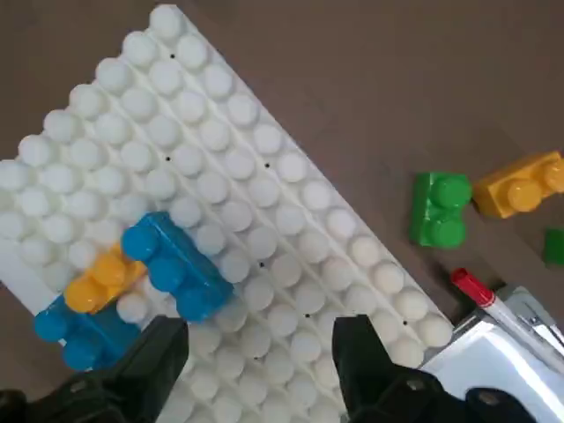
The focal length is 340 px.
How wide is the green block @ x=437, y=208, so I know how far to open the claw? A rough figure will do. 4 cm
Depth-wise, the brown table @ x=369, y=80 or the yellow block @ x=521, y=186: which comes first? The yellow block
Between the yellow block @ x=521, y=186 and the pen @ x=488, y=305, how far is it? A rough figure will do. 10 cm
